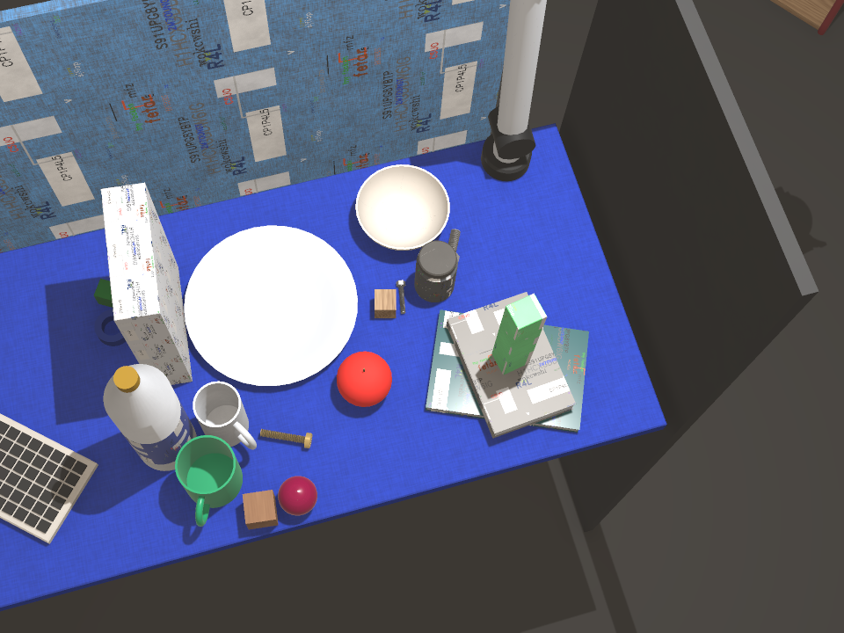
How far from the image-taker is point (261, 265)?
72.07 inches

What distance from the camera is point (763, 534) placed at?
101.97 inches

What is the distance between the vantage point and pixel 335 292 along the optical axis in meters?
1.811

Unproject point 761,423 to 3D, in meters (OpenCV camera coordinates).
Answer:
(0.784, 0.246, 2.682)

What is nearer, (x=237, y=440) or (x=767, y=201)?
(x=767, y=201)

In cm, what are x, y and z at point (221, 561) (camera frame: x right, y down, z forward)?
(-43.6, 53.1, 252.1)

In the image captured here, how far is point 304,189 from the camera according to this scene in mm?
1886

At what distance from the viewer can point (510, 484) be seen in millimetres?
2607

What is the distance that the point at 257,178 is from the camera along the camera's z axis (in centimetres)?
236.7

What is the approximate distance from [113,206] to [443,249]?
1.590 feet

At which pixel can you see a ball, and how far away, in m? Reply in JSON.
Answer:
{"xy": [297, 495], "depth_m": 1.650}

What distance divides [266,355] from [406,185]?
0.359 metres

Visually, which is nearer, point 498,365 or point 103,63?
point 498,365

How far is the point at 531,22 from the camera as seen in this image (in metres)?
1.516

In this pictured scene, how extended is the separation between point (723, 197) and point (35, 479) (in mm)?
1038

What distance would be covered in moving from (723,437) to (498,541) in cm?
57.6

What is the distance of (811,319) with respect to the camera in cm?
278.0

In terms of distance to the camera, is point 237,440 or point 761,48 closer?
point 237,440
